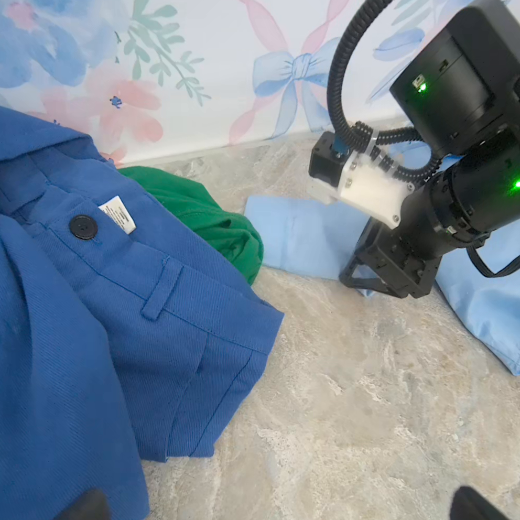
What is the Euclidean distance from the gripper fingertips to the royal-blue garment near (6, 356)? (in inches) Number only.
8.7
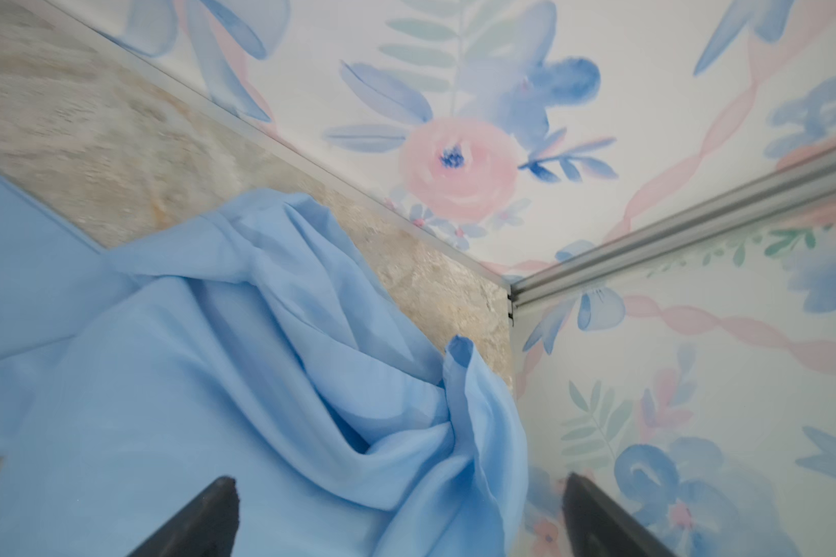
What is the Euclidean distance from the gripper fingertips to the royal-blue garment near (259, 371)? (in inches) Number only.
4.9
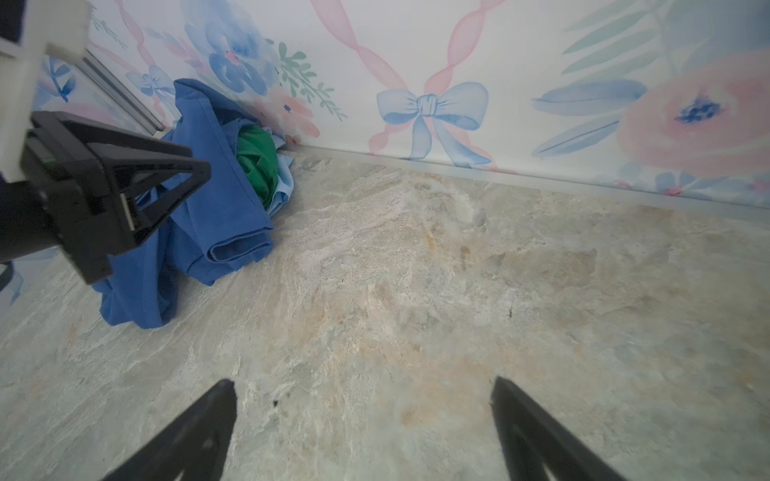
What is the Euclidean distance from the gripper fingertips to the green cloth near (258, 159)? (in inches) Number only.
14.9
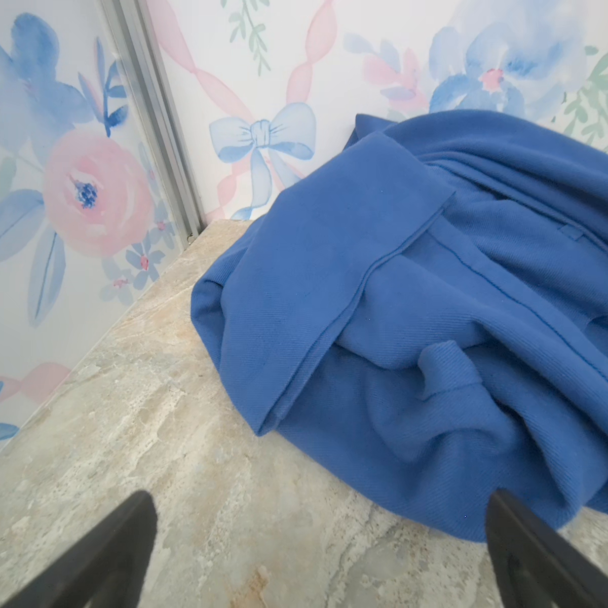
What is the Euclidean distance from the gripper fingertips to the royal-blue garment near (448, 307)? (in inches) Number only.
4.6
